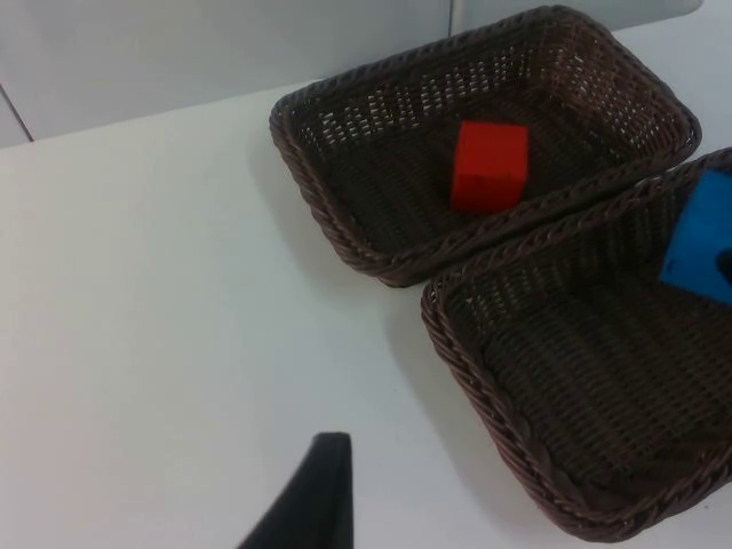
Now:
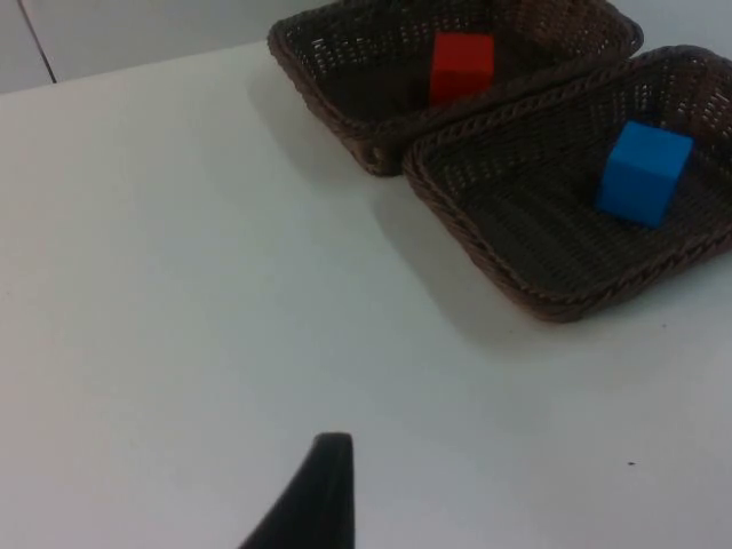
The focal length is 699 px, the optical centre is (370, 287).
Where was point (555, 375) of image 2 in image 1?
out of view
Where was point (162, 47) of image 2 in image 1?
[152, 102]
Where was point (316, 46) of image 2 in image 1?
[325, 121]
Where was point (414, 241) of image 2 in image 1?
[431, 378]
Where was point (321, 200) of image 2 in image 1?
[329, 316]
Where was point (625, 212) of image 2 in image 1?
[671, 360]
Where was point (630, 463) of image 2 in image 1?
out of view
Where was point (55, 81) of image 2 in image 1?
[30, 139]
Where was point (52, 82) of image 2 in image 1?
[29, 142]
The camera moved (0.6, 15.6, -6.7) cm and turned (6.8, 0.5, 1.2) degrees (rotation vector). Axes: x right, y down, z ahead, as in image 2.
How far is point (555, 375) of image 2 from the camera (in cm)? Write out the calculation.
Match in image 1: out of view, so can't triangulate
Depth by eye: about 46.2 cm
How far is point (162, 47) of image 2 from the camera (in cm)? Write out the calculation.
Match in image 1: (152, 102)
Lens distortion: small
Corrected for the turn = (152, 102) rotated by (-6.8, -0.5, -1.2) degrees = (148, 193)
Disparity in y = 193 - 47 = 146 px
Pixels from centre = 193 - 287 = -94 px
Depth = (focal length * move down - pixels from centre * move ahead) / disparity = (699 * 15.6 - (-94) * (-6.7)) / 146 = (10904.4 - 629.8) / 146 = 10274.6 / 146 = 70.4 cm
